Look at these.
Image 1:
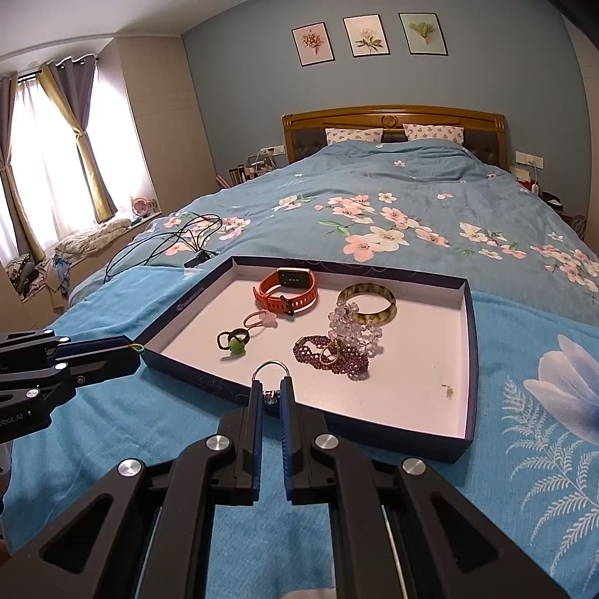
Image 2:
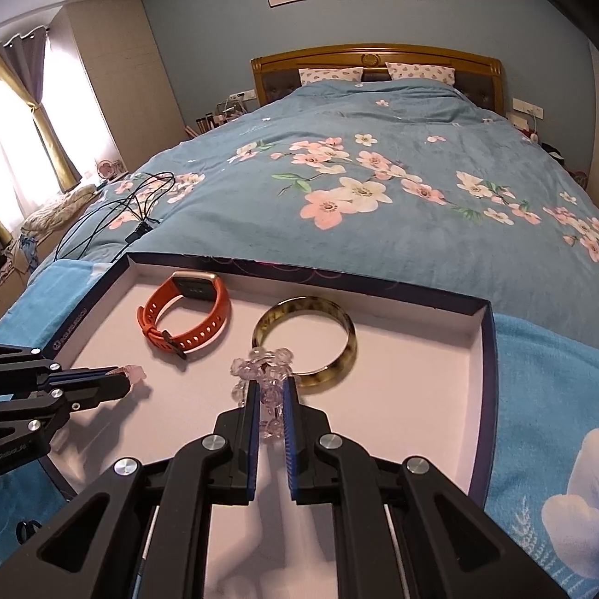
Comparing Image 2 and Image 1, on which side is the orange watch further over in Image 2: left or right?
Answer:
left
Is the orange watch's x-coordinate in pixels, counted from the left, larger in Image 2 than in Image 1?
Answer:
no
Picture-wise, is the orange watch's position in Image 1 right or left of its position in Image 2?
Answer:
right
